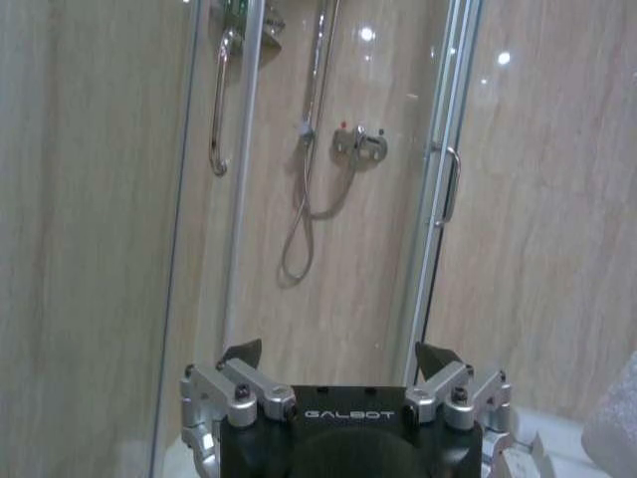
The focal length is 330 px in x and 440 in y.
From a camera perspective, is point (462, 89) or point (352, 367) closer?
point (462, 89)

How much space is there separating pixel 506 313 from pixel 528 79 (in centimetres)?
66.7

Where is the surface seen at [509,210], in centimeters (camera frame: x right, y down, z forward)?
(70.1, -8.4, 124.7)

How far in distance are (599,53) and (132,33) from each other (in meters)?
1.532

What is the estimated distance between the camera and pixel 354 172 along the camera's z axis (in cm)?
130.6

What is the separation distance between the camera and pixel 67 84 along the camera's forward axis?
692mm

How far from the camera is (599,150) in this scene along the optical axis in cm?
120.1

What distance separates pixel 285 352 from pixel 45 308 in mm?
840

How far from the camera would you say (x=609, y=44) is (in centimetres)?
117.6

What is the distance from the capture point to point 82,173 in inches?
29.05

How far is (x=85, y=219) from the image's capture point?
0.736 meters

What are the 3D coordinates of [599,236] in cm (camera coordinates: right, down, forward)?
(101.7, -0.9, 121.4)

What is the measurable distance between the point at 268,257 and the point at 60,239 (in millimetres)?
736

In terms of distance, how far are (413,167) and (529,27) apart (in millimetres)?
560

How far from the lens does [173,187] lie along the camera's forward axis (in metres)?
1.075

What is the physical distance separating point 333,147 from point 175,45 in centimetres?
61.1

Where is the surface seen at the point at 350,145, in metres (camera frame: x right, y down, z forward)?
(0.097, -0.275, 1.268)

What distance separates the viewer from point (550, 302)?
124.3cm

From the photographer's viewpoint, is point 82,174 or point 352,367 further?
point 352,367

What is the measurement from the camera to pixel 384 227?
1301 millimetres

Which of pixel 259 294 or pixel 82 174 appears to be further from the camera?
pixel 259 294
